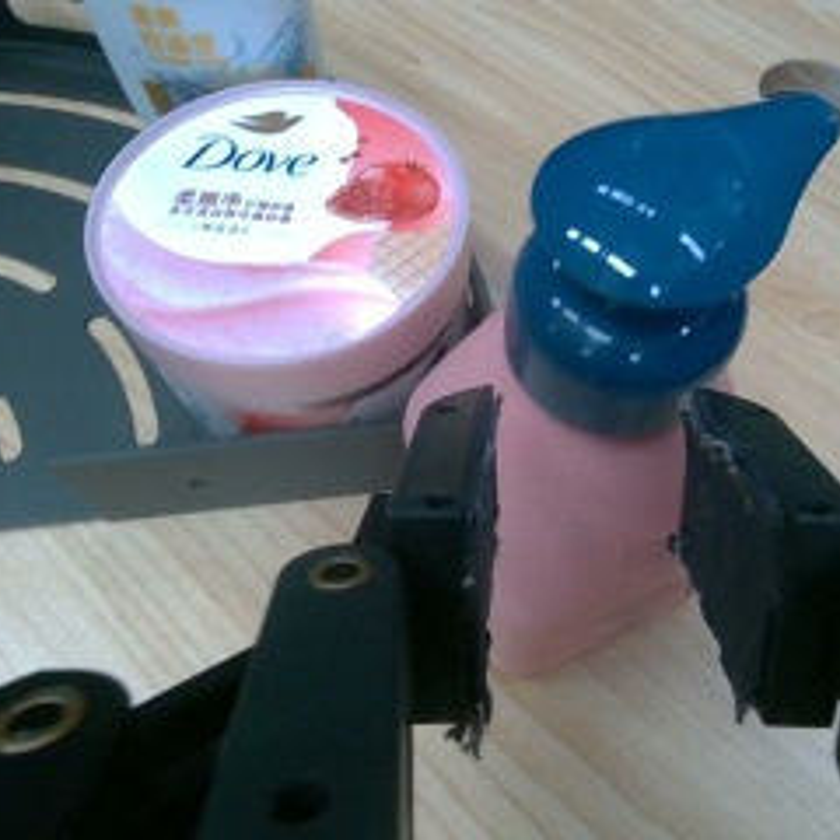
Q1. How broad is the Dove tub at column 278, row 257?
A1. A grasp on the Dove tub at column 278, row 257 requires a jaw opening of about 9.2 cm.

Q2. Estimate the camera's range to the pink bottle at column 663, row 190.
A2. Judging by eye, the pink bottle at column 663, row 190 is 10.3 cm from the camera.

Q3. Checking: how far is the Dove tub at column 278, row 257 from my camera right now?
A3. Measured from the camera, the Dove tub at column 278, row 257 is 18.5 cm away.

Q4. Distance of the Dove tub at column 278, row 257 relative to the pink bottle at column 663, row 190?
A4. distance from the pink bottle at column 663, row 190 to the Dove tub at column 278, row 257 is roughly 11.4 cm

